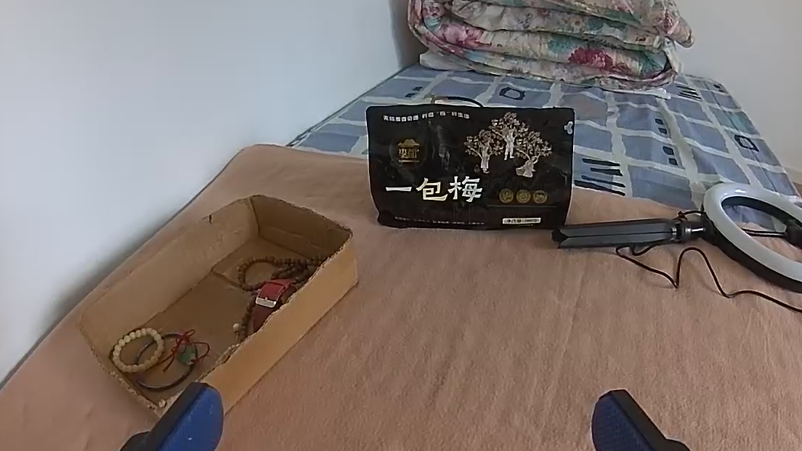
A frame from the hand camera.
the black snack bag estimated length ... 0.235m
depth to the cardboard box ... 0.464m
